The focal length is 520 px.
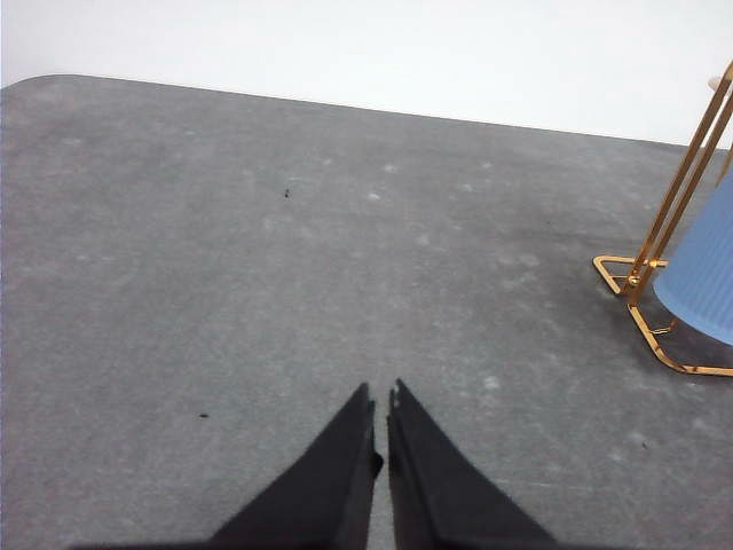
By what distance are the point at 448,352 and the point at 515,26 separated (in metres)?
0.50

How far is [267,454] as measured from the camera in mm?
235

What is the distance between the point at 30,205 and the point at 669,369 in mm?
456

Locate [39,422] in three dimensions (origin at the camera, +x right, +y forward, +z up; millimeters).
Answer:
(-154, 235, -67)

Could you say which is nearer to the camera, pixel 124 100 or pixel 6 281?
pixel 6 281

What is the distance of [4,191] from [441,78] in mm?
498

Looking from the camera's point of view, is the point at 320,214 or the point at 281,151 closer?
the point at 320,214

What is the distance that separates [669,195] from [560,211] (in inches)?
6.49

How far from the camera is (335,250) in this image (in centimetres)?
38.8

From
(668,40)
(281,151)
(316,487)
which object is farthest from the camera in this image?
(668,40)

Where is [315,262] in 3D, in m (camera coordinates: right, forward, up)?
(-0.047, 0.371, 0.008)

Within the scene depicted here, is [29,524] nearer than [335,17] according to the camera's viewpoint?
Yes

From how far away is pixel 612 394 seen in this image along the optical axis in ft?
0.97

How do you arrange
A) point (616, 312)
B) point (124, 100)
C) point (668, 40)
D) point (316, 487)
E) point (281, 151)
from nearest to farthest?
point (316, 487)
point (616, 312)
point (281, 151)
point (124, 100)
point (668, 40)

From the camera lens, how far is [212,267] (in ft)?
1.15

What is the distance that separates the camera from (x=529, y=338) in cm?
32.8

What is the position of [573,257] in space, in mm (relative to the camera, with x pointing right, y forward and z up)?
(156, 423, 14)

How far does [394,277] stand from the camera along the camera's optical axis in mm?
368

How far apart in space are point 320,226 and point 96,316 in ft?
0.58

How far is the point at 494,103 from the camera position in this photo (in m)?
0.70

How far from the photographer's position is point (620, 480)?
24.7 cm

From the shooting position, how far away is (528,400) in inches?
11.16

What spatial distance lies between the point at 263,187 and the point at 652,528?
0.38 m
